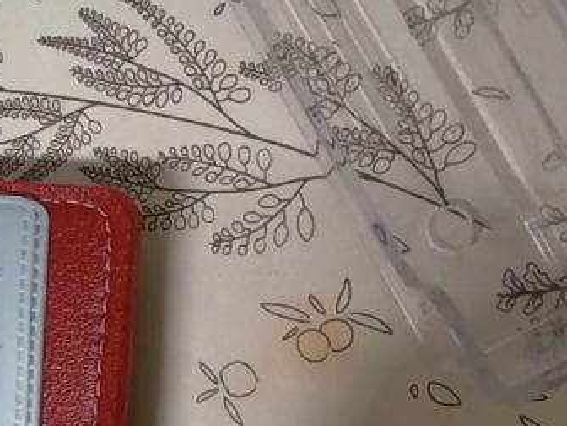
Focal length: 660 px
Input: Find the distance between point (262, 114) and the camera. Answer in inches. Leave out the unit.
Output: 4.0
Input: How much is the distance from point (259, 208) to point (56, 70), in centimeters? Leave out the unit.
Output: 4.0
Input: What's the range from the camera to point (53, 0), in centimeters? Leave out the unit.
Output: 11.1
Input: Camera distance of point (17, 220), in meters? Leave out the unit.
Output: 0.097
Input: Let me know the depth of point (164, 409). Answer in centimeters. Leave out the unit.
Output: 10.2
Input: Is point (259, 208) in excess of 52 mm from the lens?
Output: Yes.
